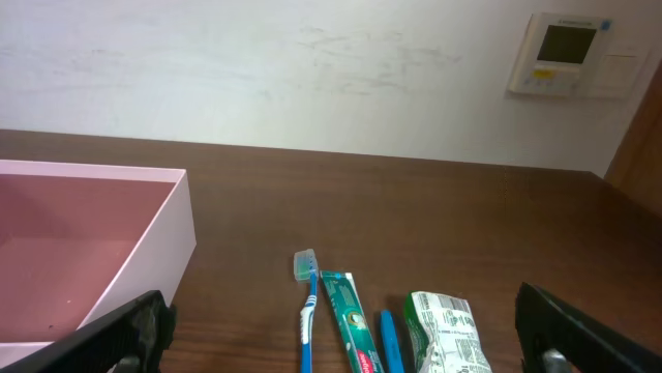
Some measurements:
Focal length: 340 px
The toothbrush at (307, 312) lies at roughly 0.291 metres from the camera.
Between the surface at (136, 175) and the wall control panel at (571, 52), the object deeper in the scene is the wall control panel at (571, 52).
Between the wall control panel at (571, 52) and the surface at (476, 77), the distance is 0.157 metres.
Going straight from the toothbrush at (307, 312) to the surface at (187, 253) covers 0.142 metres.
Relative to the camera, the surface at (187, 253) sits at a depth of 0.343 metres.
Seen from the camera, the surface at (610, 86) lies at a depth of 0.587 metres.
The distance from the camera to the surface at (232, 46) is 0.544 metres.
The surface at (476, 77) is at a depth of 0.578 metres.
